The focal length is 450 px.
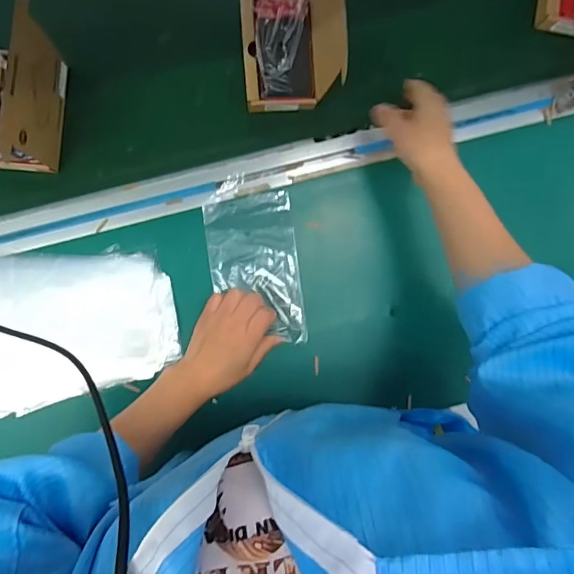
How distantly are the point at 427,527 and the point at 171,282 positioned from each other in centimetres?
37.8

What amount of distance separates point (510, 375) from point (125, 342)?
383 millimetres

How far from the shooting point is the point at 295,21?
50.3cm

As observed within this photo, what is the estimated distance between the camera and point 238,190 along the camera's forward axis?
52.5 cm

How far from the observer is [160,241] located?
1.696 feet

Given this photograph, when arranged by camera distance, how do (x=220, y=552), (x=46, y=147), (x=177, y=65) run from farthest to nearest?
(x=177, y=65) → (x=46, y=147) → (x=220, y=552)

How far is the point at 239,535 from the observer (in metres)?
0.238

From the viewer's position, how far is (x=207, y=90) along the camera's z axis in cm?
53.2

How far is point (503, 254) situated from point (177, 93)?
0.402 m

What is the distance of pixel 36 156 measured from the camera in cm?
45.7

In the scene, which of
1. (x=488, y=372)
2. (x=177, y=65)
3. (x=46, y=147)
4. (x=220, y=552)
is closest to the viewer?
(x=220, y=552)

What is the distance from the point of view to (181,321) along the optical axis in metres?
0.518

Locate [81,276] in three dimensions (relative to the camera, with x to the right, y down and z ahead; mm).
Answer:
(-239, -13, 508)

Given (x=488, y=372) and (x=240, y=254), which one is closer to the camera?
(x=488, y=372)

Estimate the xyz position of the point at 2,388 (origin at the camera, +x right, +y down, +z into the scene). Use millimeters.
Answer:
(-326, 115, 504)

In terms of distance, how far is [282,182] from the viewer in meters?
0.531

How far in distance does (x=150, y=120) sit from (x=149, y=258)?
0.169 m

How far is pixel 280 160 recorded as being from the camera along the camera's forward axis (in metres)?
0.536

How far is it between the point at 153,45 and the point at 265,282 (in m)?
0.311

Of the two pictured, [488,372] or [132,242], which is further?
[132,242]

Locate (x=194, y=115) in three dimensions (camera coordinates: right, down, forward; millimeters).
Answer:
(-115, -212, 536)

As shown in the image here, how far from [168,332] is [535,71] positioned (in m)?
0.543

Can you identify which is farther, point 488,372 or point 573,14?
point 573,14
